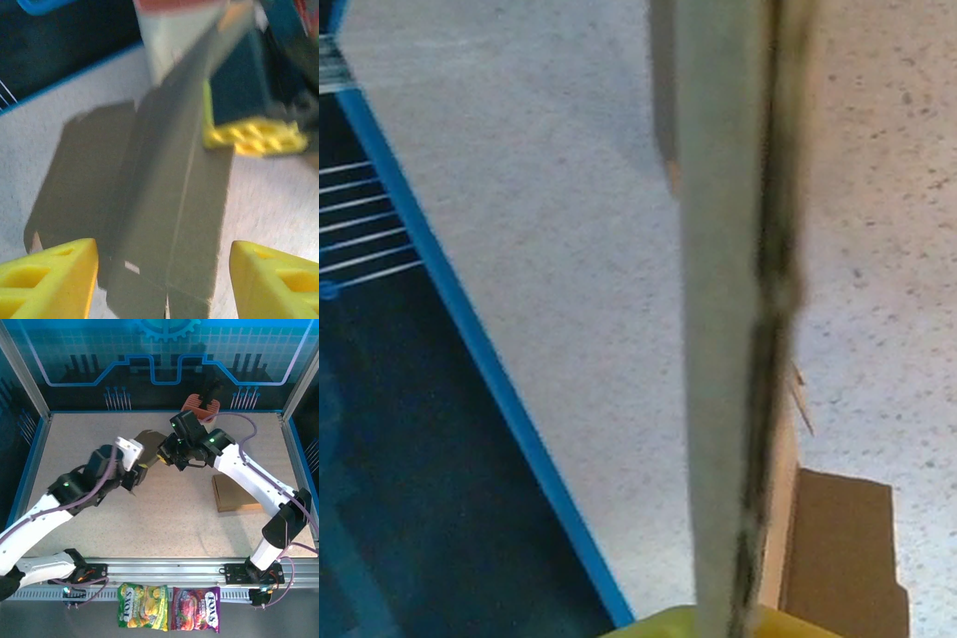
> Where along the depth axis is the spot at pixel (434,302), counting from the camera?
Approximately 73.6cm.
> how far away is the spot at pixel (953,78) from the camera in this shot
The camera is 28.9cm from the spot at pixel (953,78).
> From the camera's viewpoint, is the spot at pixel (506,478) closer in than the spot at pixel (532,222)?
No.
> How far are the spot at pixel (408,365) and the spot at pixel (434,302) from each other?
Close to 7.1cm.
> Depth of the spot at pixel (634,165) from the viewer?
Estimated at 45.2cm.
